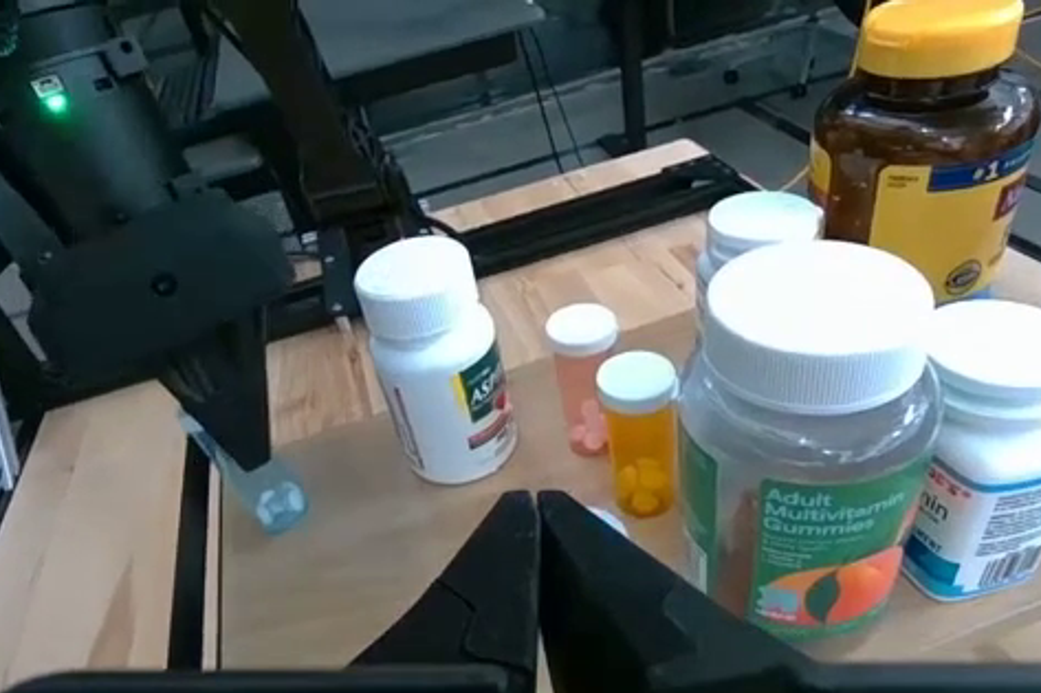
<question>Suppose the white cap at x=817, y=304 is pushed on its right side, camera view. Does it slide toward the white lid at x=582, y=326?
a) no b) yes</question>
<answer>b</answer>
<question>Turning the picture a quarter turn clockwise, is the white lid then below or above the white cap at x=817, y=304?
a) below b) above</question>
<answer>b</answer>
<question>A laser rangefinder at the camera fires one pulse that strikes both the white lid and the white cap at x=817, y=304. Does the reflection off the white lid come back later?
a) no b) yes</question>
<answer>b</answer>
